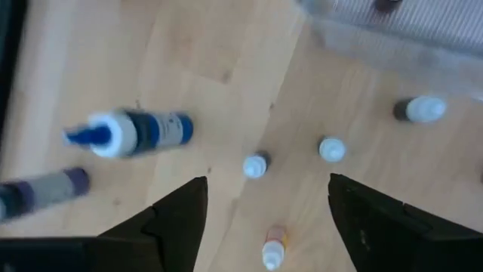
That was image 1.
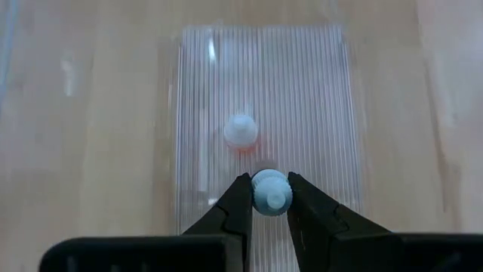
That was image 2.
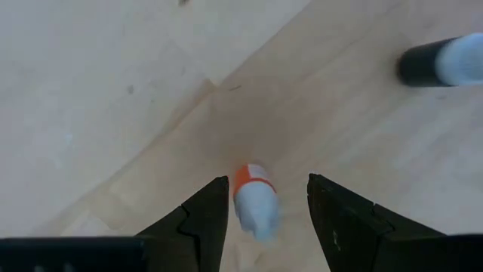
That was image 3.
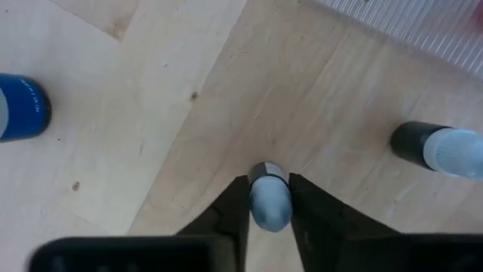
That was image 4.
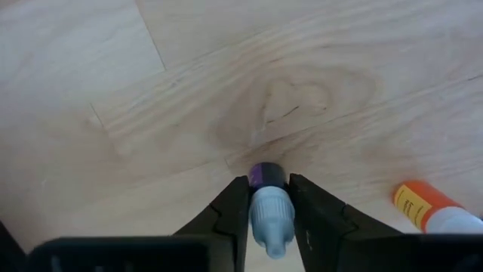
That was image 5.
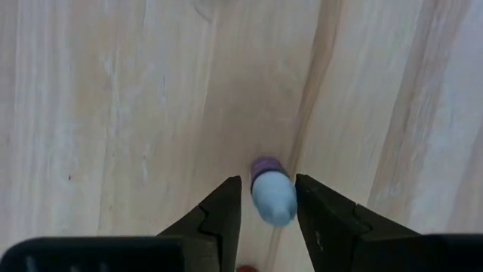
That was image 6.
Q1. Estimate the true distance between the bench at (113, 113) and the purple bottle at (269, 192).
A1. Around 8.7 cm.

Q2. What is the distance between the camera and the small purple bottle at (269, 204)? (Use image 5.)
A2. Around 8.5 cm.

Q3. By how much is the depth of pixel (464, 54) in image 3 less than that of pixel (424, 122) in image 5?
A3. 3.1 cm.

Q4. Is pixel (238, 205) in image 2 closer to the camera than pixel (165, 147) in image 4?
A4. Yes.

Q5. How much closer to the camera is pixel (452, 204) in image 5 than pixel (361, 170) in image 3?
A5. 2.7 cm.

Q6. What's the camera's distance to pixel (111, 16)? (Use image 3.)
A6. Around 10.8 cm.

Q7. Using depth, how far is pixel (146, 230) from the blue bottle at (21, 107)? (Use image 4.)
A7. Around 8.6 cm.

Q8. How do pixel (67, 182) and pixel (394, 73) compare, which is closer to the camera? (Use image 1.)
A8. Pixel (394, 73).

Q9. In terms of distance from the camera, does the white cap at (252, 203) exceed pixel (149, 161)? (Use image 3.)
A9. No.

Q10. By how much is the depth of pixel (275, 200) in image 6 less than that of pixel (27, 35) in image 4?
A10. 3.4 cm.

